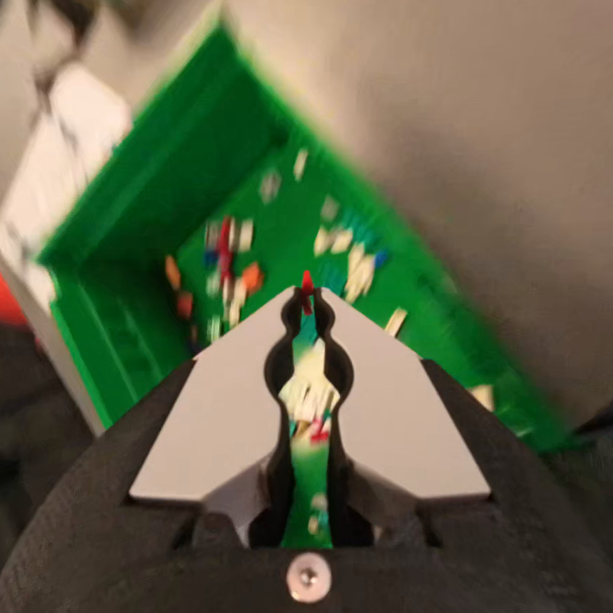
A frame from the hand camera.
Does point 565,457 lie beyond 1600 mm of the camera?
No.

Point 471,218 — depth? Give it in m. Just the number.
0.249

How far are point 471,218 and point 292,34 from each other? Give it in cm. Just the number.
21.6

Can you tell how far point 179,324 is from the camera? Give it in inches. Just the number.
13.4

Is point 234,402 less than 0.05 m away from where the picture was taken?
No.

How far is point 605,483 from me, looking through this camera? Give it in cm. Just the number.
72.6

